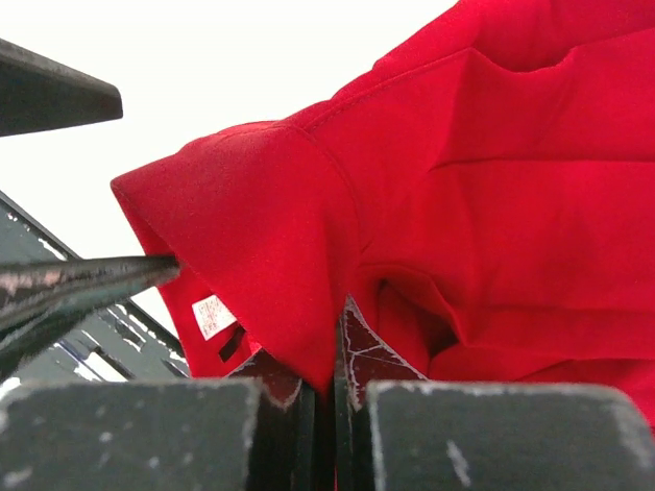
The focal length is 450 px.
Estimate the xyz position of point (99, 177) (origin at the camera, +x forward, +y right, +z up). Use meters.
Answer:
(0.356, -0.180, 0.053)

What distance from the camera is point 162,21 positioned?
0.335 m

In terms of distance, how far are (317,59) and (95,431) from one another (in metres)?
0.321

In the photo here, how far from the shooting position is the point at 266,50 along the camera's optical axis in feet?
1.064

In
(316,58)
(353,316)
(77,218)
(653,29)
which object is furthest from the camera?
(77,218)

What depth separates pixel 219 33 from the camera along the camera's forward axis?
0.329 metres

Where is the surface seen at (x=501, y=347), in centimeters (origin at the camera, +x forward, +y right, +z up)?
(25.9, 10.1, -5.9)

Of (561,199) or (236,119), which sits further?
(236,119)

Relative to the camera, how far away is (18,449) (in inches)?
1.24

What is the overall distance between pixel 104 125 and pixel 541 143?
1.023 feet

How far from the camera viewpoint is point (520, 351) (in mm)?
258

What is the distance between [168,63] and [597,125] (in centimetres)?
29.1

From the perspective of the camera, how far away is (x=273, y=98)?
32.7cm

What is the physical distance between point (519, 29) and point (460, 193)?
0.296 ft

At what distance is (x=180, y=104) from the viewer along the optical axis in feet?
1.112

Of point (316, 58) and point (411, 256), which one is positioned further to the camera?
point (316, 58)

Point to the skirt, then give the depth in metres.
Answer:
[569, 185], 0.248 metres

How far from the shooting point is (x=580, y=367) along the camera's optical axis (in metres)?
0.258
